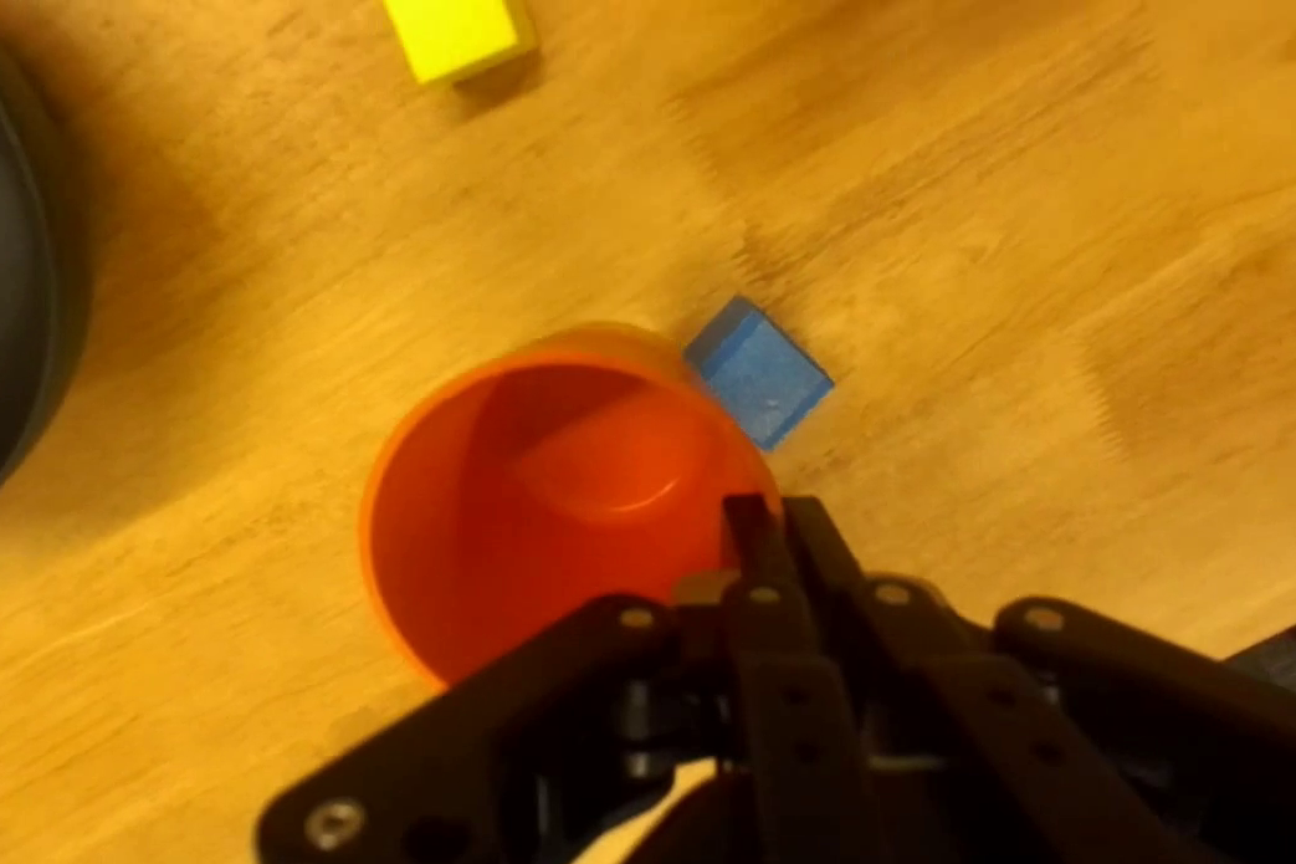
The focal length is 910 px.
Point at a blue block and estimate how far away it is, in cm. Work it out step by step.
Location: (762, 376)
Edges: (707, 324), (801, 419)
Size in pixels = √((801 − 707)² + (419 − 324)²) = 134 px
Physical size ≈ 4.0 cm
Distance from the camera = focal length × physical size ÷ size in pixels = 910 × 4.0 ÷ 134 = 27.2 cm
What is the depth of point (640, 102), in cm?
26.3
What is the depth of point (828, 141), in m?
0.269
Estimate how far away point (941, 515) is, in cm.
31.1
